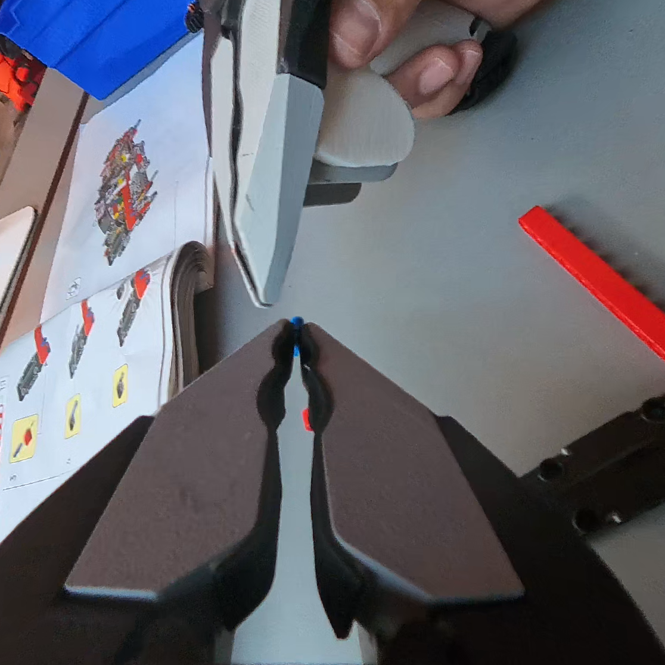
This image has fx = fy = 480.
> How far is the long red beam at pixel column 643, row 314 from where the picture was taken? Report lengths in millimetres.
153 mm.
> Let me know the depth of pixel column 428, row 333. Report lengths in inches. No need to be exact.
8 in.
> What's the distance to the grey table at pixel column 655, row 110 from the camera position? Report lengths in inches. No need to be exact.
7 in.
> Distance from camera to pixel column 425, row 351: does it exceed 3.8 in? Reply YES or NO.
YES.
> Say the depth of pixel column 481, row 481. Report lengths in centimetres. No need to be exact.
8 cm.
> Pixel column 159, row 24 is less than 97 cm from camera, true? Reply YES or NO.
YES.
